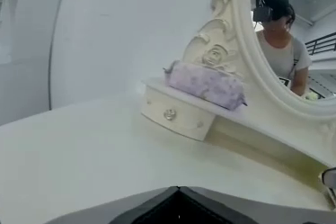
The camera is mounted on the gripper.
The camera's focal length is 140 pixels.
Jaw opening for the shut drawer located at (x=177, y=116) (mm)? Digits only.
70
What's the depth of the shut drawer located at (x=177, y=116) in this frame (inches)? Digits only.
11.3
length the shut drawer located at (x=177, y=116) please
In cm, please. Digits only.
16.1
